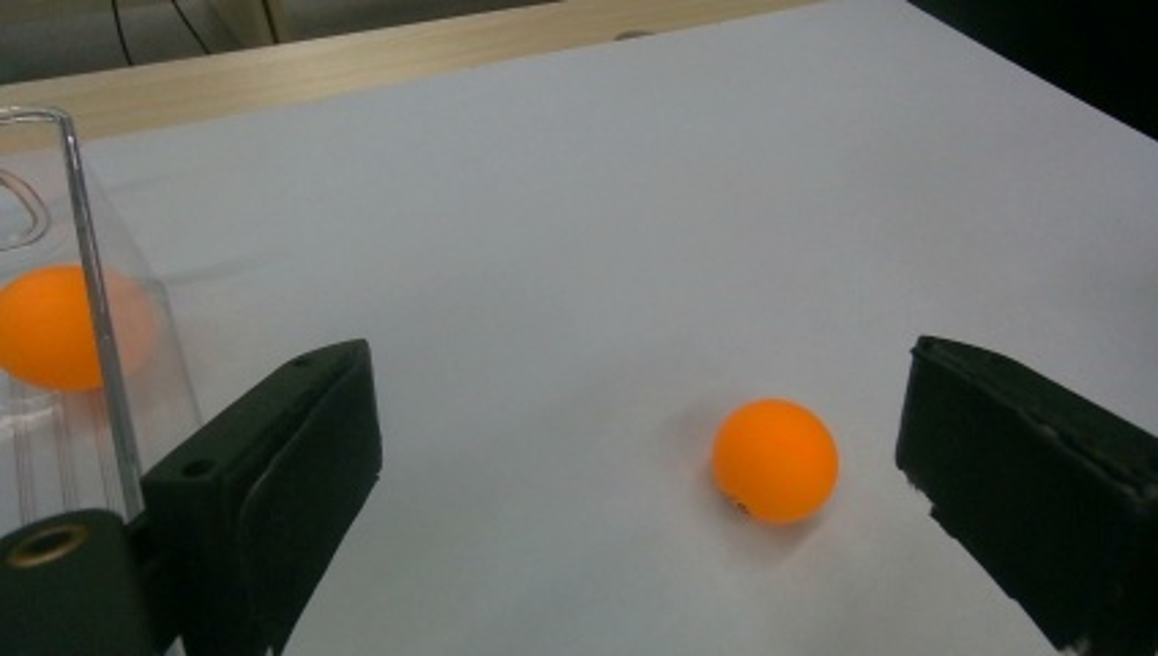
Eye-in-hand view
0.6 inches wide hole, the ball at pixel [774, 460] pass or not
[A] Yes
[B] No
[B]
